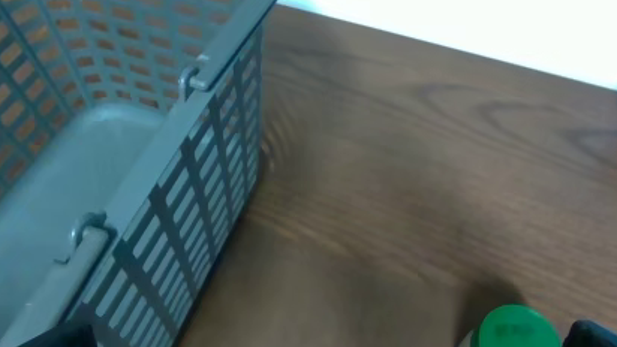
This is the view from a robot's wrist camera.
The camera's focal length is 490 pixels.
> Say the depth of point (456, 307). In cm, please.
47.1 cm
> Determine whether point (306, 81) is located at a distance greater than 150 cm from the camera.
no
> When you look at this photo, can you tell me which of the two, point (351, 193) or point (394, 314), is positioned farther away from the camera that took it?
point (351, 193)
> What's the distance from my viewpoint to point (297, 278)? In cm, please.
49.0 cm
